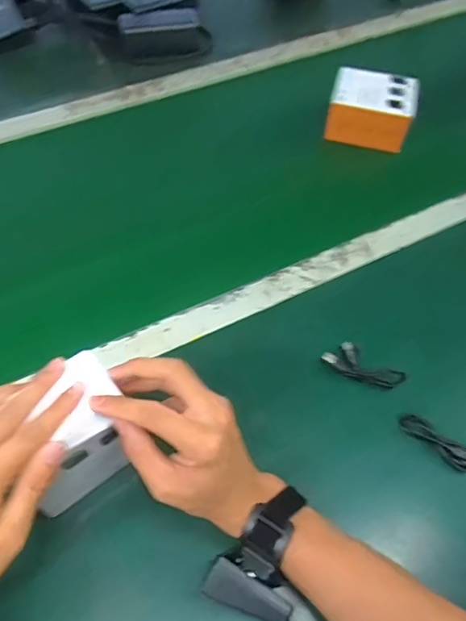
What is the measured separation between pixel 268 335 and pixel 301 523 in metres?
0.206

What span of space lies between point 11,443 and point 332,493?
323mm

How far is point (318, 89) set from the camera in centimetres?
92.7

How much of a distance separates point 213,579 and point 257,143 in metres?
0.893

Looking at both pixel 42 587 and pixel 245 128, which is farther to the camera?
pixel 245 128

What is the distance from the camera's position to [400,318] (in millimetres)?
682

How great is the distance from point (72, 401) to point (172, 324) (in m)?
0.197

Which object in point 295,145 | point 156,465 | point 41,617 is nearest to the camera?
point 156,465

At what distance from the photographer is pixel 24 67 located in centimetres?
83.6

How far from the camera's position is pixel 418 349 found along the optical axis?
672 millimetres

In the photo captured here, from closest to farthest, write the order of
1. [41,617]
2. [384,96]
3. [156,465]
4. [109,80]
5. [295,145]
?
[156,465] < [41,617] < [384,96] < [109,80] < [295,145]

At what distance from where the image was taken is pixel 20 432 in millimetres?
338

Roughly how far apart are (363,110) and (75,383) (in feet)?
1.875

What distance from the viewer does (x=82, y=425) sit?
354mm

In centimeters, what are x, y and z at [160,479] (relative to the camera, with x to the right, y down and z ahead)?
(-5.3, 12.3, 35.4)

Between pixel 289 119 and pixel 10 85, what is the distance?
0.517 m

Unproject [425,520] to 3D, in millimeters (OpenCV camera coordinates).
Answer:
(184, 201, 463)

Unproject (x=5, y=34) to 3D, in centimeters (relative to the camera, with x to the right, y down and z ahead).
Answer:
(-37.9, -46.0, 80.7)

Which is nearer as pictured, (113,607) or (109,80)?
(113,607)

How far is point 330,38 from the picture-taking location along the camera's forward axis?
0.891 meters

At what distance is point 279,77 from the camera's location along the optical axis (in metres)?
0.968

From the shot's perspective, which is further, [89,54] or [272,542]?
[89,54]

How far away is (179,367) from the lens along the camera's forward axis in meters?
0.365
